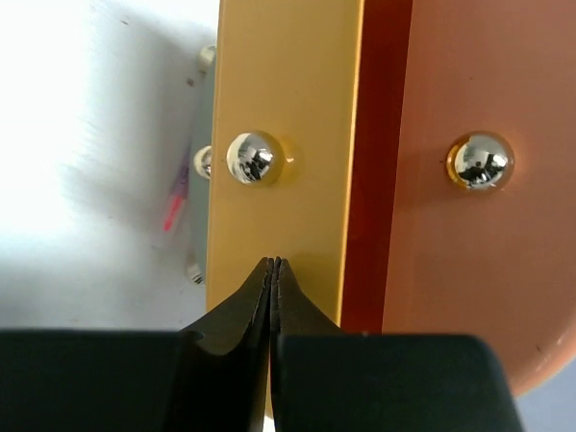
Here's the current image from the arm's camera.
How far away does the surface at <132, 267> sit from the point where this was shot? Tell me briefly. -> The camera is 25.8 centimeters from the surface at <132, 267>.
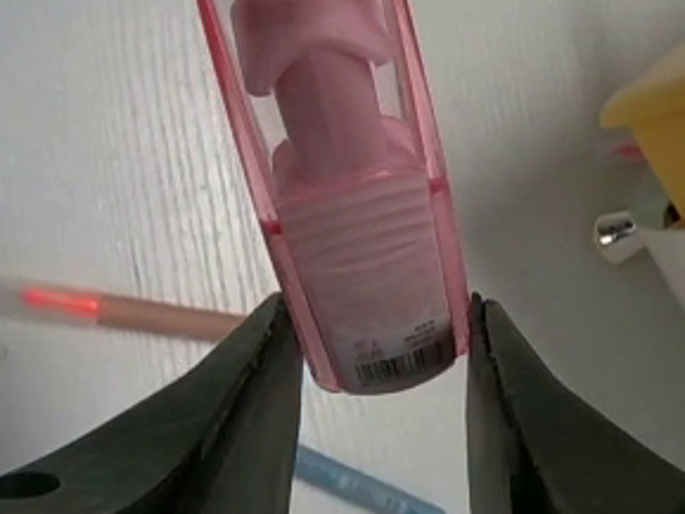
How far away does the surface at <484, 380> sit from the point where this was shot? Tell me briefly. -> The camera is 11.5 centimeters from the surface at <484, 380>.
